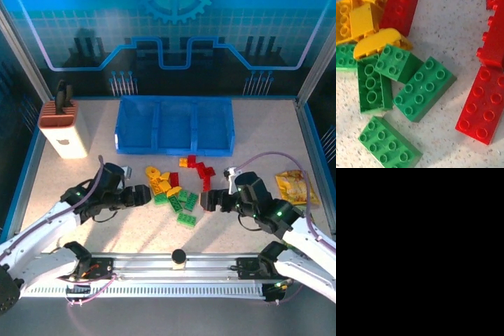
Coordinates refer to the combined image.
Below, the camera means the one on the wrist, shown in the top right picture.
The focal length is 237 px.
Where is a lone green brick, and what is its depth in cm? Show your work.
Position in the image: (389, 148)
Endpoints: (377, 160), (401, 134)
Apparent span = √((401 - 377)² + (160 - 134)²) = 35 px
Real span ≈ 3.5 cm
Depth = focal length × real span / apparent span = 237 × 3.5 / 35 = 23.7 cm
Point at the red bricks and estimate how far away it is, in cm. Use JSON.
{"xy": [495, 37], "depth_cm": 20.7}
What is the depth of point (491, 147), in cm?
21.2
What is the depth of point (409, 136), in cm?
25.1
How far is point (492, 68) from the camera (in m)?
0.221
